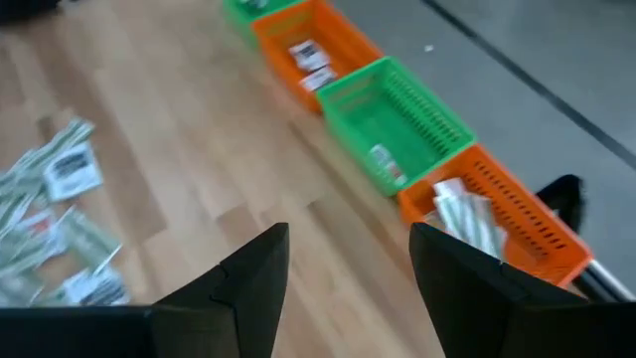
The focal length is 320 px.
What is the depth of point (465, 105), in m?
1.55
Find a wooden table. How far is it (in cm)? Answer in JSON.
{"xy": [198, 169], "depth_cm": 38.3}
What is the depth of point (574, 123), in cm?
152.4
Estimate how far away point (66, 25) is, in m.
0.49
